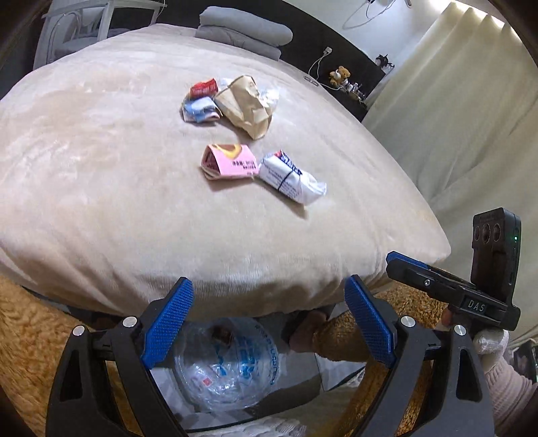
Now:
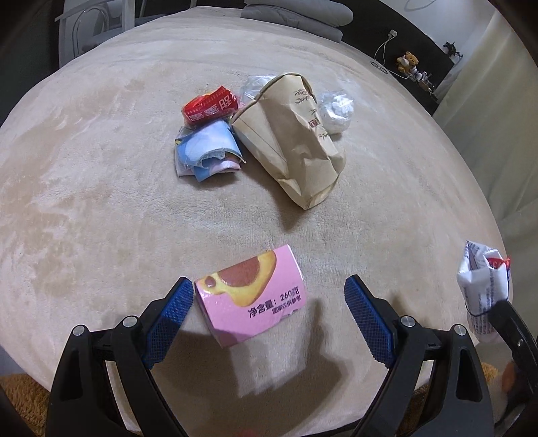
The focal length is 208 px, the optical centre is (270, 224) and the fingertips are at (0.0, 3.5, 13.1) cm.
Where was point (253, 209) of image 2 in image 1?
[226, 137]
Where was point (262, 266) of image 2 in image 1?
[235, 147]
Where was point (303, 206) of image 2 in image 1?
[252, 136]
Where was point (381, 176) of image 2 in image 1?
[297, 132]
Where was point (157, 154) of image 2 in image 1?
[170, 111]
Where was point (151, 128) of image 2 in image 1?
[162, 100]
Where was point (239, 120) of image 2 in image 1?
[219, 96]
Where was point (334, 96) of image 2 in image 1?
[267, 90]
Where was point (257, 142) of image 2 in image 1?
[228, 106]
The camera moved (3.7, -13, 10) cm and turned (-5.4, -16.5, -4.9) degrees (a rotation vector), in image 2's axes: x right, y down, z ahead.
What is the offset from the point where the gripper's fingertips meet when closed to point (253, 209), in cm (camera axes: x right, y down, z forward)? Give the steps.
Same point in image 1: (226, 137)
Lens distortion: too large to triangulate
Estimated depth ≈ 14.9 cm
Right of the camera = (x - centre x) × depth / focal length = (253 - 270) × 14.9 / 208 = -1.2 cm
Down from the camera = (y - centre y) × depth / focal length = (209 - 224) × 14.9 / 208 = -1.1 cm
From the fingertips = (right, down, depth) - fingertips = (-1.2, -1.1, 14.9) - (0.0, 3.5, 13.1) = (-1.2, -4.6, 1.8) cm
Between the fingers? no
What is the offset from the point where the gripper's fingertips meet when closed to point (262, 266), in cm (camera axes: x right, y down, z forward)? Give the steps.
Same point in image 1: (235, 147)
Lens distortion: small
Corrected for the turn = (235, 147) rotated by (5.4, 16.5, 4.9) degrees = (303, 124)
Shift in y = 124 - 266 = -142 px
Pixels from centre = 124 - 224 = -100 px
Depth = (focal length × move down - pixels from centre × move ahead) / shift = (208 × (-13) - (-100) × 10) / (-142) = (-2704 - (-1000)) / (-142) = -1704 / (-142) = 12.0 cm
Right of the camera = (x - centre x) × depth / focal length = (262 - 270) × 12.0 / 208 = -0.5 cm
Down from the camera = (y - centre y) × depth / focal length = (266 - 224) × 12.0 / 208 = 2.4 cm
From the fingertips = (right, down, depth) - fingertips = (-0.5, 2.4, 12.0) - (0.0, 3.5, 13.1) = (-0.5, -1.1, -1.1) cm
Between the fingers? maybe
